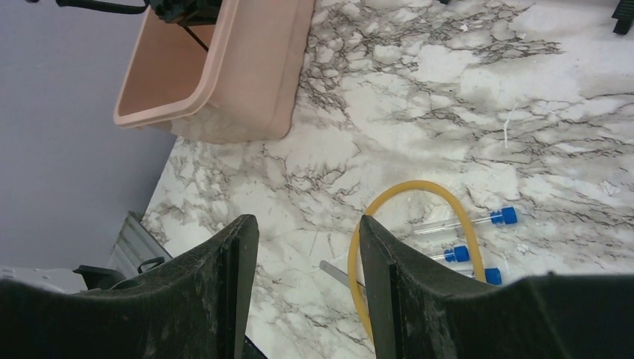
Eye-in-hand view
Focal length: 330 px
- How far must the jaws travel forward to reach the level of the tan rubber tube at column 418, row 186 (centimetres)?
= 10.8
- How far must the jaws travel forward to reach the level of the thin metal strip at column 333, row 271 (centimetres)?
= 6.2
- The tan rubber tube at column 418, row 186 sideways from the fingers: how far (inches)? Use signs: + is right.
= 3.8
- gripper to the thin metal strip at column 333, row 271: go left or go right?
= right
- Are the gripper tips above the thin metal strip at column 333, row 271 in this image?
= yes
